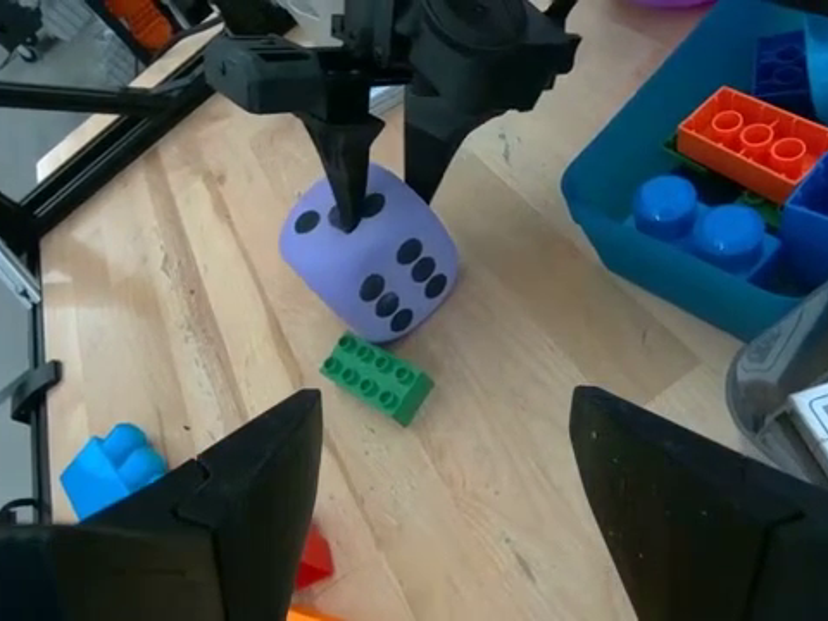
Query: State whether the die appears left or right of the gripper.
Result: left
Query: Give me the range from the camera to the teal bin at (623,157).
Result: approximately 29.0cm
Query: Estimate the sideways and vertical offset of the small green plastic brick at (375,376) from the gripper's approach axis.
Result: 2.0cm left and 9.3cm down
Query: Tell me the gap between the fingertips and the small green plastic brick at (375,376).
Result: approximately 21.9cm
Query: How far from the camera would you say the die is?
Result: approximately 30.1cm
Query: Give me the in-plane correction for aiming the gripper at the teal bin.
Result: 11.1cm right and 3.0cm up
